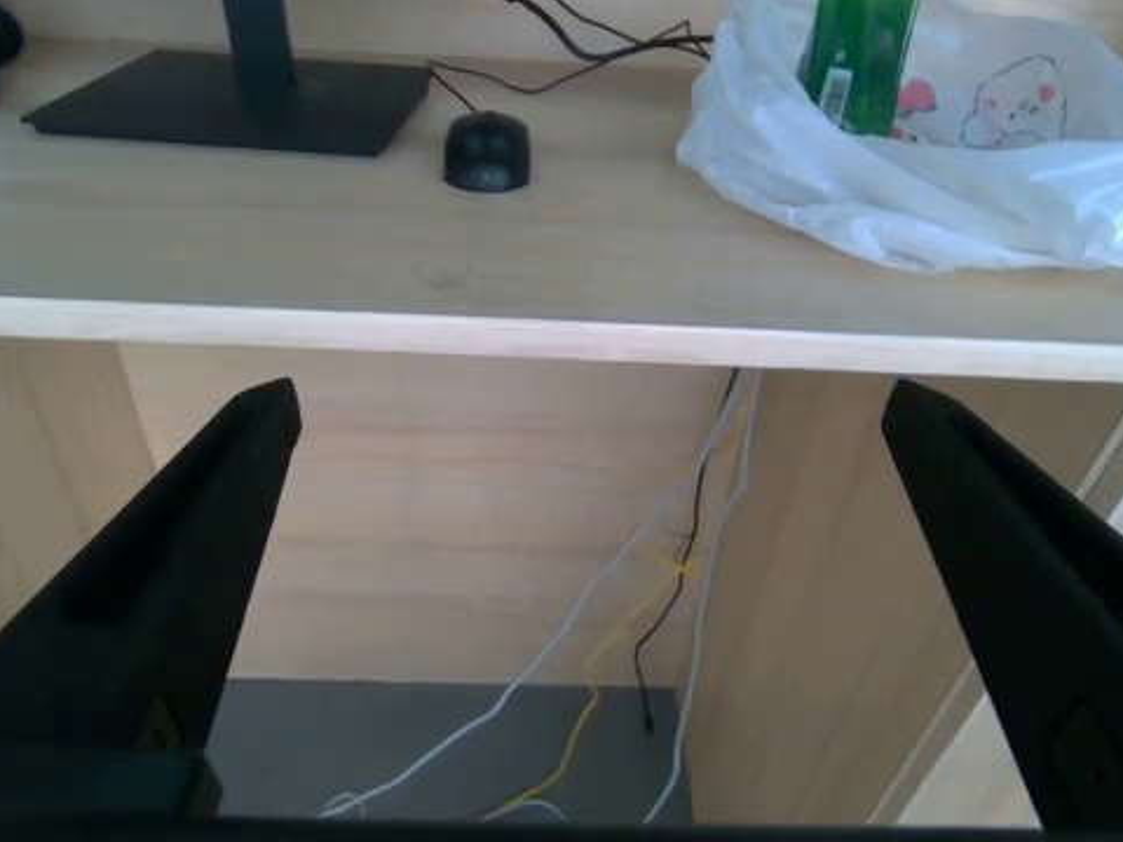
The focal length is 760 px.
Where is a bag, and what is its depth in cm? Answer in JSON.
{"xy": [1035, 172], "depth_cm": 29.2}
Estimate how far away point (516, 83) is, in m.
0.606
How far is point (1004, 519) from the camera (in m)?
0.097
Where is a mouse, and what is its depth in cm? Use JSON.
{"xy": [486, 153], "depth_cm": 42.4}
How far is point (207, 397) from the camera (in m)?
0.868
